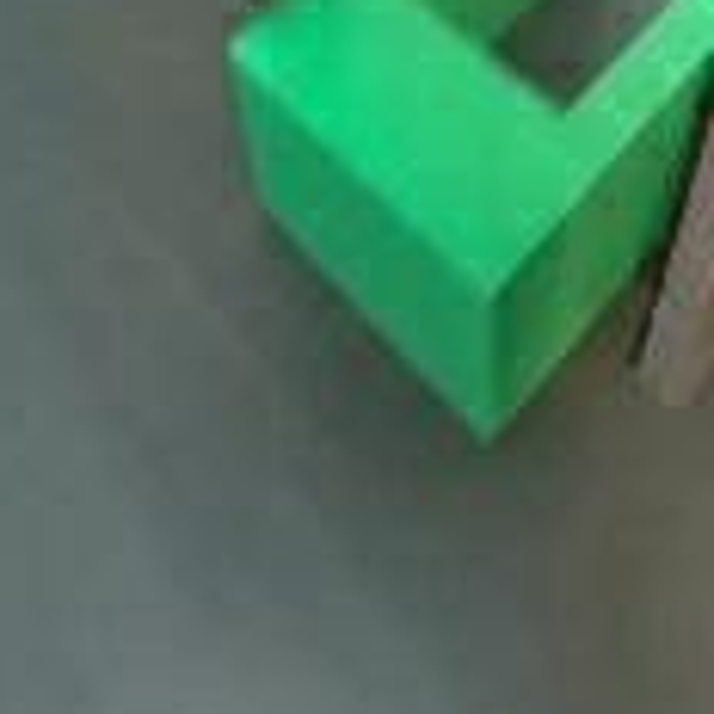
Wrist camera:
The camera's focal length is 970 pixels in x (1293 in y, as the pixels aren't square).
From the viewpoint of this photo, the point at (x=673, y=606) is 14.3 centimetres away.
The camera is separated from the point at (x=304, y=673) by 14.4 centimetres.
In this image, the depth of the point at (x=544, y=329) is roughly 15.3 centimetres.
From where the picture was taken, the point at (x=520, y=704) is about 13.9 centimetres away.
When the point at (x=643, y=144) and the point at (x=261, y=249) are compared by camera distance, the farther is the point at (x=261, y=249).
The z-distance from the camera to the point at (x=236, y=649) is 14.8 centimetres.
